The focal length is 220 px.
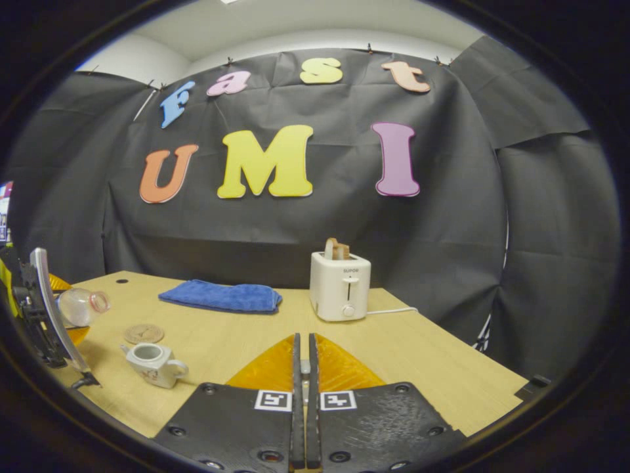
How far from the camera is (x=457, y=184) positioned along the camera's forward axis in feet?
2.190

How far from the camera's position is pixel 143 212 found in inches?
31.72

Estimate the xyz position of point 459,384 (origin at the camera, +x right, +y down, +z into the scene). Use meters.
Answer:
(0.229, 0.242, 0.192)

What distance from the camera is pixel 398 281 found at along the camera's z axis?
0.739 metres

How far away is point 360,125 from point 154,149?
3.336ft

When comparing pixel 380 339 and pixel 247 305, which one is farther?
pixel 247 305

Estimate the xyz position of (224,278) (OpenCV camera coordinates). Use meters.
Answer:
(-0.367, 0.185, 0.807)

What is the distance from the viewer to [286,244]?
2.513ft

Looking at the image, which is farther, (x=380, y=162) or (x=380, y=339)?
(x=380, y=162)

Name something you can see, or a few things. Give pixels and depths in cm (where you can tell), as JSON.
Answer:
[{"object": "folded blue cloth", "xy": [220, 295], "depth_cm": 57.2}, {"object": "white teapot", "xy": [150, 362], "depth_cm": 15.5}, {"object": "bottle", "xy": [81, 305]}, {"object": "white toaster", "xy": [340, 286], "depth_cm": 48.5}, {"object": "wooden table", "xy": [409, 355], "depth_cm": 31.3}]

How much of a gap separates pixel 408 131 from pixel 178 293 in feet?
3.364

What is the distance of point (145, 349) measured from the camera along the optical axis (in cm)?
17.8

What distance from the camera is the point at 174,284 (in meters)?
0.702

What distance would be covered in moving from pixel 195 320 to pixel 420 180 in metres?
0.852

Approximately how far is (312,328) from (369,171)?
594mm

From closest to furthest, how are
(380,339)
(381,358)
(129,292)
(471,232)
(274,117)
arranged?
(381,358), (380,339), (129,292), (471,232), (274,117)

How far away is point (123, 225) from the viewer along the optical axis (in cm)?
82.1

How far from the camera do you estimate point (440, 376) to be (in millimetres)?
227
